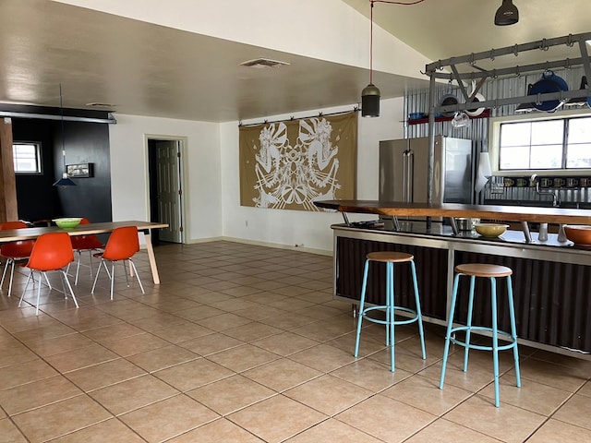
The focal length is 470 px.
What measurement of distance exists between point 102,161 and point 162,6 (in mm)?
5600

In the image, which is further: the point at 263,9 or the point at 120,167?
the point at 120,167

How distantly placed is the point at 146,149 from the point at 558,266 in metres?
7.55

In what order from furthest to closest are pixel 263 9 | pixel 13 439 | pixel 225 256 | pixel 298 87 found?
pixel 225 256 > pixel 298 87 > pixel 263 9 > pixel 13 439

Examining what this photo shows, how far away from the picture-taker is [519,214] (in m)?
3.13

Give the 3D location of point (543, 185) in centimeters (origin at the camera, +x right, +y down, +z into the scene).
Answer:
(290, -42, 551)

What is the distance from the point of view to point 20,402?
2838 millimetres

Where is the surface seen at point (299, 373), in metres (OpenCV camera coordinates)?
(0.03, 1.04, 3.23)

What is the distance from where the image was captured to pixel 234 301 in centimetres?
512

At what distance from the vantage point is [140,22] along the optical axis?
3.53 metres

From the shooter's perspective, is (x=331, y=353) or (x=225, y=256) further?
(x=225, y=256)

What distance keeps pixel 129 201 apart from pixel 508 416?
758cm

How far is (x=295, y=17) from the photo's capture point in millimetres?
4383

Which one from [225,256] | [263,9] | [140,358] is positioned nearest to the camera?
[140,358]

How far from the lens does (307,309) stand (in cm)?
478

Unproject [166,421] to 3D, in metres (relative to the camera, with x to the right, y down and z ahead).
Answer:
(-0.71, 1.10, 2.60)

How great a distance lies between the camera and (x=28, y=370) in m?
3.32

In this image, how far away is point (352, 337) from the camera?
396 cm

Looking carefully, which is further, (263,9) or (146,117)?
(146,117)

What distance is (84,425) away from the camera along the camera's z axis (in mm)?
2564

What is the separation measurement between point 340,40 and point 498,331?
10.3 ft

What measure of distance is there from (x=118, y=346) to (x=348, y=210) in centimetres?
221

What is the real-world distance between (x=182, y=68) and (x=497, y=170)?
159 inches
